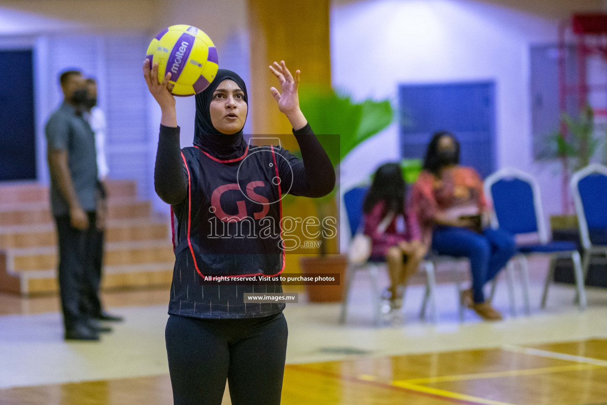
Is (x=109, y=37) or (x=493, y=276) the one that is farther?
(x=109, y=37)

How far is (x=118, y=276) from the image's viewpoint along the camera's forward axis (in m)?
20.2

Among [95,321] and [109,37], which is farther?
[109,37]

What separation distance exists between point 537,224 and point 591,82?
8.84 meters

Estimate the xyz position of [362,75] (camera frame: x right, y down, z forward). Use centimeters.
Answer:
(72, -153, 2356)

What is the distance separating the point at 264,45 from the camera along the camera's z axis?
1849 cm

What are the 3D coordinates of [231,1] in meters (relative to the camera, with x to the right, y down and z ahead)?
(-0.76, -2.13, 20.57)

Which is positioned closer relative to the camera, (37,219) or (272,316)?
(272,316)

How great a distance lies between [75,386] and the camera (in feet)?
35.7

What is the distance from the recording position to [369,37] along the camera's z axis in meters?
23.6

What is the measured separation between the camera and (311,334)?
46.5 ft

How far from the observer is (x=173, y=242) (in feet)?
18.5

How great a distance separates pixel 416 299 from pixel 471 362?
5784 millimetres

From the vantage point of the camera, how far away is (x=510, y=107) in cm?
2442

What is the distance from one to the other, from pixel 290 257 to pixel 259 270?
1239 cm

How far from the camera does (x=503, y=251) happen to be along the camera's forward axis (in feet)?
49.5

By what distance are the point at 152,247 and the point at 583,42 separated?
6855mm

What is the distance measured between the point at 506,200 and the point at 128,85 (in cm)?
832

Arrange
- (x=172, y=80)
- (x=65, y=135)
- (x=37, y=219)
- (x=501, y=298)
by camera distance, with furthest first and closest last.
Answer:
(x=37, y=219) > (x=501, y=298) > (x=65, y=135) > (x=172, y=80)

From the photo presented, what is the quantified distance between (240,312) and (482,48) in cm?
1918

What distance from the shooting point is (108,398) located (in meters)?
10.3

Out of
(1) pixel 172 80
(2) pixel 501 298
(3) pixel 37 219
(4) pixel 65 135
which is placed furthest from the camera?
(3) pixel 37 219

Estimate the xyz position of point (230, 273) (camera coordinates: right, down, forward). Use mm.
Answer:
(-204, 199, 5461)
